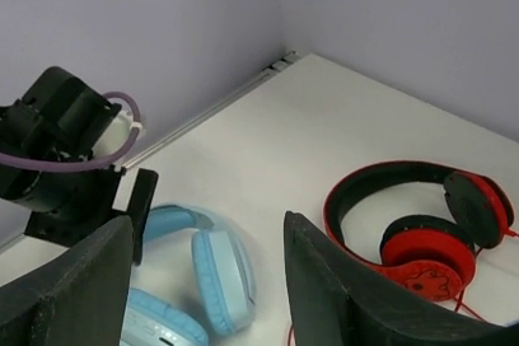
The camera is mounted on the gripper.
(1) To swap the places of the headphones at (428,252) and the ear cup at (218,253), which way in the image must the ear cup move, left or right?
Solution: right
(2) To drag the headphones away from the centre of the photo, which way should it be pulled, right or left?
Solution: right
